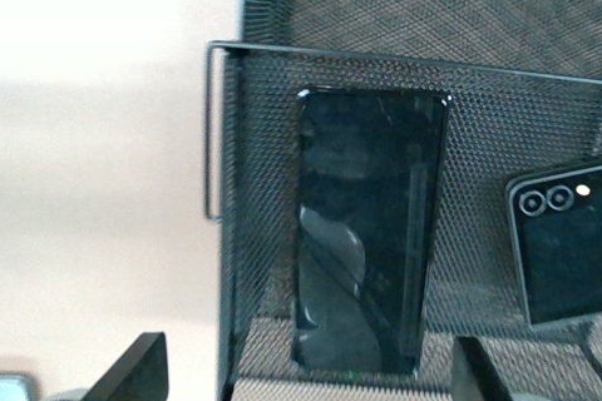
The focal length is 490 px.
Please report the distance between the fingertips and the long black phone at (368,232). (Unit: inches) Round it.
Answer: 4 inches
Give the fingertip-relative position of the squarish black phone at (593,239), gripper frame. (Unit: inches) Round it.
Answer: 5 inches to the right, then 1 inch up, then 3 inches forward
